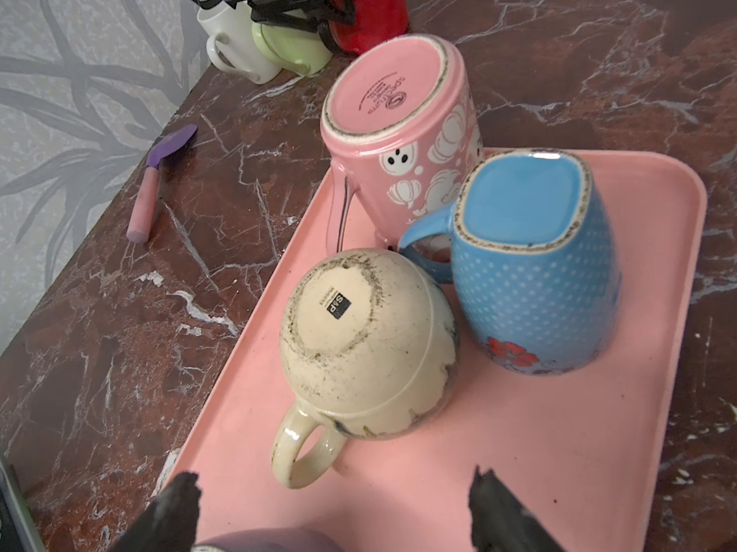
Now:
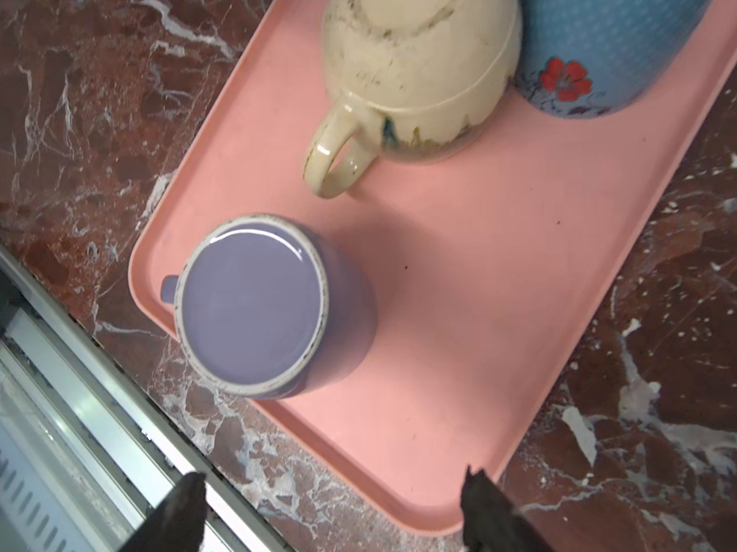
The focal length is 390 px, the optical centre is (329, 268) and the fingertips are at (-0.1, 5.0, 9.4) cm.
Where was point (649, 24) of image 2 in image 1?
[557, 317]
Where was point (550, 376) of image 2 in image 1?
out of view
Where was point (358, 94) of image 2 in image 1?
[306, 400]
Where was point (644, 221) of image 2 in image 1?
[651, 495]
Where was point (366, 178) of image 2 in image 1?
[347, 452]
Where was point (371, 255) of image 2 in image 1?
[360, 544]
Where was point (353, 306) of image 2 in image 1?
out of view
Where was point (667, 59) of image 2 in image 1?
[604, 326]
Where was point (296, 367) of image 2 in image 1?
out of view
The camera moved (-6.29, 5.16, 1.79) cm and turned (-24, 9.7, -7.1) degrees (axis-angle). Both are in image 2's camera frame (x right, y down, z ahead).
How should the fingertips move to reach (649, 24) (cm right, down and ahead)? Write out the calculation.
Same point in image 1: (557, 317)
Lens distortion: small
With the camera's turn undone = (557, 317) rotated by (24, -9.7, 7.1) degrees = (482, 176)
Shift in x = 482 - 649 = -167 px
Pixels from centre = 482 - 329 = 153 px
Depth = (focal length · move right - pixels from centre · move ahead) / shift = (390 · (-6.29) - 153 · 1.79) / (-167) = (-2453.1 - 273.87) / (-167) = -2726.97 / (-167) = 16.3 cm
Right of the camera ≈ 13.5 cm
Down from the camera ≈ -9.6 cm
From the fingertips = (right, down, depth) - fingertips = (13.5, -9.6, 16.3) - (-0.1, 5.0, 9.4) = (13.6, -14.6, 6.9) cm
Between the fingers? no
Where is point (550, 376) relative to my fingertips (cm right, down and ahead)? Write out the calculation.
Same point in image 1: out of view, so can't triangulate
Depth ≈ 19.8 cm
Right of the camera ≈ 11.3 cm
Down from the camera ≈ 5.1 cm
From the fingertips = (right, down, depth) - fingertips = (11.3, 5.1, 19.8) - (-0.1, 5.0, 9.4) = (11.4, 0.1, 10.4) cm
Between the fingers? no
